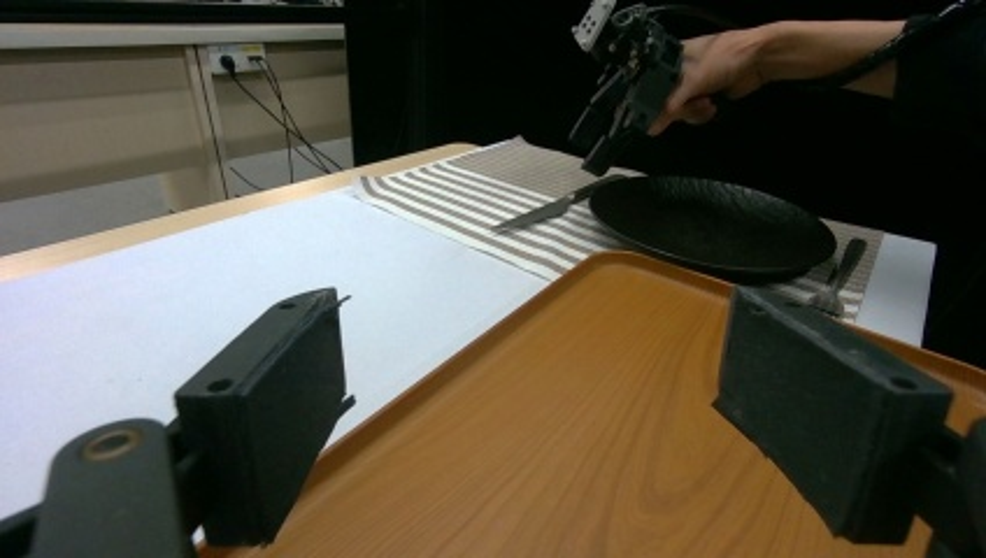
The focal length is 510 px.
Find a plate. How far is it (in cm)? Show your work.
Location: (710, 226)
Edge pixels: (599, 191), (824, 260)
Apparent span = sqrt((824 - 599)^2 + (260 - 191)^2) = 235 px
True span: about 19.8 cm
Distance = focal length * true span / apparent span = 510 * 19.8 / 235 = 43.0 cm
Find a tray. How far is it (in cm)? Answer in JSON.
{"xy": [559, 449], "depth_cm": 23.9}
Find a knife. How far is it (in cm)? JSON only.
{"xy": [552, 210], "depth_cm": 49.6}
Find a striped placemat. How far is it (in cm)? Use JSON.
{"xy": [456, 194], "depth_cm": 53.9}
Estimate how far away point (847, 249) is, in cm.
45.4
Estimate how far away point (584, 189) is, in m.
0.547
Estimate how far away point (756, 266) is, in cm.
39.9
